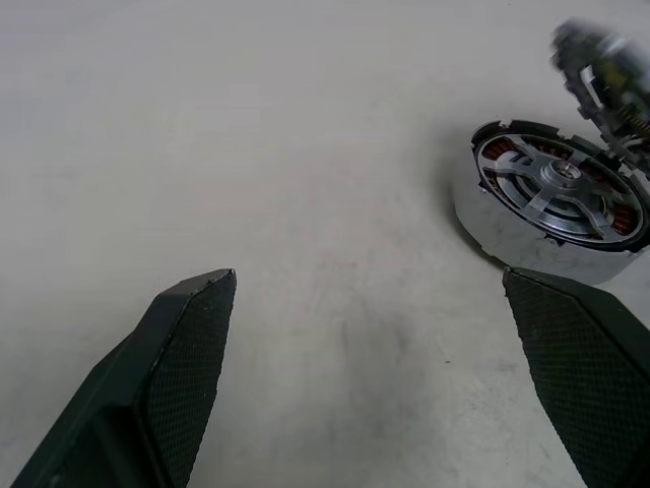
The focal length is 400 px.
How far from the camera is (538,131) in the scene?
20.2 cm

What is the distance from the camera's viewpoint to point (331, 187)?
0.638ft

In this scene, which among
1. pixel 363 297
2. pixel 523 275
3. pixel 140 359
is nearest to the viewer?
pixel 140 359

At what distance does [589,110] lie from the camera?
167 millimetres

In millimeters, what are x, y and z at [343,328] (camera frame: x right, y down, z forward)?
(7, 30, 148)

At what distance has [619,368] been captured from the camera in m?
0.063

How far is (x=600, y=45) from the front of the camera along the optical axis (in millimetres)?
156

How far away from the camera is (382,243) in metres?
0.178

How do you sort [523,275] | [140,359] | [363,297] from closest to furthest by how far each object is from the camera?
[140,359]
[523,275]
[363,297]

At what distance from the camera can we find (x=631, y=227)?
0.169 metres

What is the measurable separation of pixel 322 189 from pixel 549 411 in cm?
13.5

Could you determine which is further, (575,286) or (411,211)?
(411,211)

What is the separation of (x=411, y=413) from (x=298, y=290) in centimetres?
5.9

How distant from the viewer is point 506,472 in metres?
0.125

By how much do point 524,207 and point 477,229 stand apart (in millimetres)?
20

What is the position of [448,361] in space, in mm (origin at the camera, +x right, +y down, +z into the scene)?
(45, 41, 146)

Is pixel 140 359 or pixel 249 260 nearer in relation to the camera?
pixel 140 359

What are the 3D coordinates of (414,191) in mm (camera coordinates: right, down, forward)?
(45, -28, 203)

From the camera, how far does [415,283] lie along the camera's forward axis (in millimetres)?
167

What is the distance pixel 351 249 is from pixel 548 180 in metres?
0.093

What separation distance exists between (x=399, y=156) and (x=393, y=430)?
0.142 metres

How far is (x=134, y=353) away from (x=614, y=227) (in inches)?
7.33
